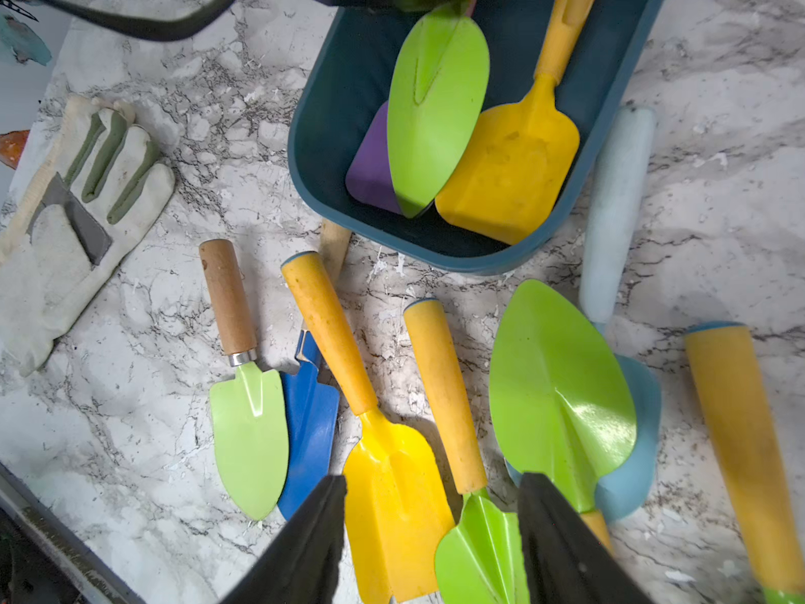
From the camera's view, compared with the purple blade located at (373,169), is the work glove located at (69,221) right or left?
Left.
For the work glove located at (69,221) to reach the green-bladed shovel located at (434,106), which vertical direction in the image does it need to move?
Up.
For the yellow shovel located at (508,159) to come in line with the fixed gripper, does it have to move right?
Nope.
i need to know: does the green-bladed shovel located at (434,106) go farther from the camera or closer to the camera when it's moved to the work glove located at (69,221)?
Farther.
Given that the work glove located at (69,221) won't move, must the green-bladed shovel located at (434,106) go left or right to reach it?
Left.
Does a forward translation of 10 cm carry the gripper's fingertips past the point level with the purple blade located at (373,169)?
Nope.
Depth from the camera, the work glove located at (69,221) as reference: is the yellow shovel located at (508,159) closer or farther?
Closer.
